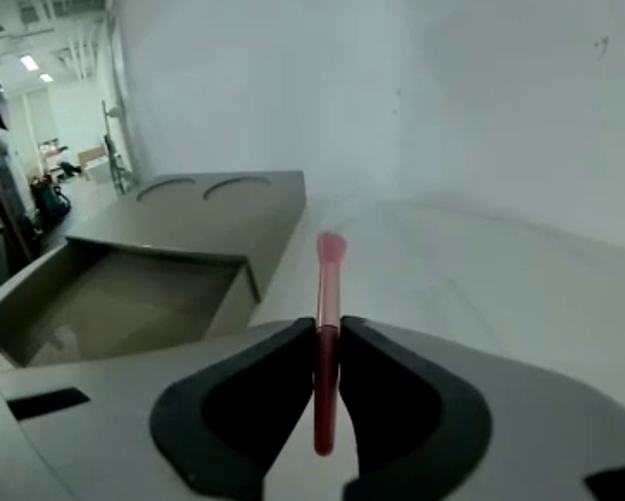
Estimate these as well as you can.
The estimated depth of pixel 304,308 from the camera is 21.1 cm.
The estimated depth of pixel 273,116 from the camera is 49.5 cm.
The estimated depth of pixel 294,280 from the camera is 23.7 cm.
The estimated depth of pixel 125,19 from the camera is 114.3 cm.
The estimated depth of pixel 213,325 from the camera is 15.3 cm.
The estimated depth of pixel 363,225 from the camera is 30.2 cm.
